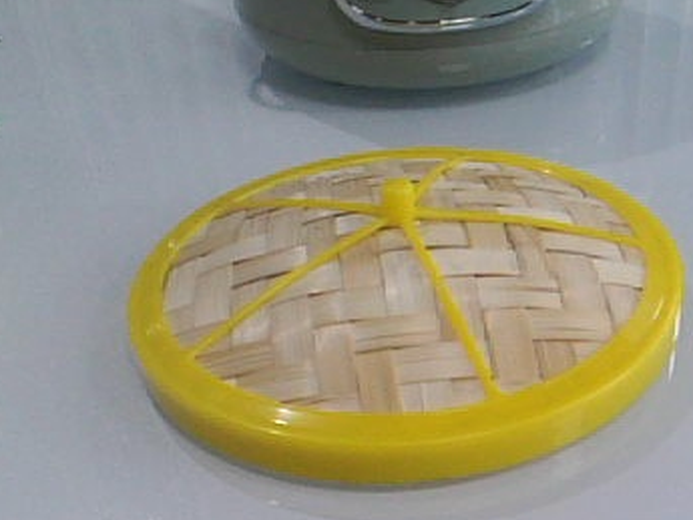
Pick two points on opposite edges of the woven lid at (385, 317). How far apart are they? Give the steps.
Actual size ≈ 20.8 cm
Edges: (134, 340), (682, 291)
Size in the image = √((682 - 134)² + (340 - 291)²) = 550 px
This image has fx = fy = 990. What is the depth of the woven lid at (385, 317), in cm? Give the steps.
Depth = focal length · actual size / size in the image = 990 · 20.8 / 550 = 37.4 cm
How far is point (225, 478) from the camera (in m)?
0.34
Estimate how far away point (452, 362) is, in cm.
34.0
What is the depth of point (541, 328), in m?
0.35
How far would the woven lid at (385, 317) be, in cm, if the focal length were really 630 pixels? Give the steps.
Depth = focal length · actual size / size in the image = 630 · 20.8 / 550 = 23.8 cm
